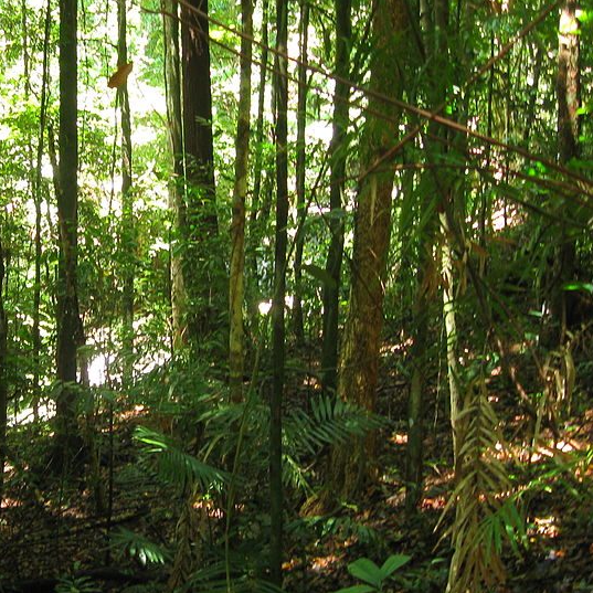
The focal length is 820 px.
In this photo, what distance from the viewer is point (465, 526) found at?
8.59ft

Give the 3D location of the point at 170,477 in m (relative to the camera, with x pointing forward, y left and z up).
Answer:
(4.11, 0.64, -0.92)

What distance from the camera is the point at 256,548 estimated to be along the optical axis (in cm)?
427

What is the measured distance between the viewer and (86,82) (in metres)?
12.8

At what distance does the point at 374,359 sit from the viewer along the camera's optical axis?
605 centimetres

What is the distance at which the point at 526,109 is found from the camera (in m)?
5.50

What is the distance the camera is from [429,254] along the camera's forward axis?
8.98ft

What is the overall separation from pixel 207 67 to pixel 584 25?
6.36m

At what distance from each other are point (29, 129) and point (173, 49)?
2164 mm

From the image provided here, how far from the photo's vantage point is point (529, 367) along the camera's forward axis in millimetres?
6297

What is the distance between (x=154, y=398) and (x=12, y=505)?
359 centimetres

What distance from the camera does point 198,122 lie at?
9851 millimetres

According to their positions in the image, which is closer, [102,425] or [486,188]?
[486,188]

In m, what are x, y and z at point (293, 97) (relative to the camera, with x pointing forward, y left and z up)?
(14.07, 0.06, 3.43)

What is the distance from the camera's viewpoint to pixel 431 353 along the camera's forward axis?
3.64 metres

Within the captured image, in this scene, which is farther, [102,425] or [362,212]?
[102,425]

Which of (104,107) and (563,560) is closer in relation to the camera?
(563,560)

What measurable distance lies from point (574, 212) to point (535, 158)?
90 cm

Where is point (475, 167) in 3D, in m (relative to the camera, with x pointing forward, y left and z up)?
(1.88, -0.41, 0.30)

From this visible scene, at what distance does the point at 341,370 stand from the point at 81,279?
276 centimetres

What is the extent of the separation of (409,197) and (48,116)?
9.10 meters

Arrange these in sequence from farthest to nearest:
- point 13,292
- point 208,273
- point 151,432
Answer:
point 13,292 > point 208,273 > point 151,432

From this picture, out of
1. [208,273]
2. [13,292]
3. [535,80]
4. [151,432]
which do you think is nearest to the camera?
[151,432]
